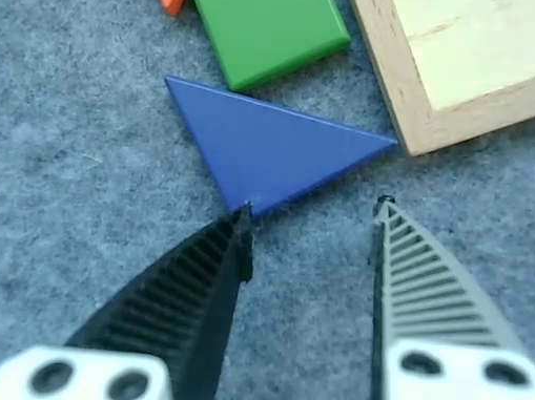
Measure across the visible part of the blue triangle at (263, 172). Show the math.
True size ≈ 2.8 cm
Endpoints: (252, 211), (282, 108)
Size in pixels = sqrt((282 - 252)^2 + (211 - 108)^2) = 107 px
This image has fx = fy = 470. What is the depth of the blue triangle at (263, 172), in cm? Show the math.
Depth = focal length * true size / size in pixels = 470 * 2.8 / 107 = 12.3 cm
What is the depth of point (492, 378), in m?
0.071
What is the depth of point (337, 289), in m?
0.128
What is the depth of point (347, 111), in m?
0.131
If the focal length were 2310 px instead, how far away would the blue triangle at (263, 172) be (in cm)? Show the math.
Depth = focal length * true size / size in pixels = 2310 * 2.8 / 107 = 60.4 cm
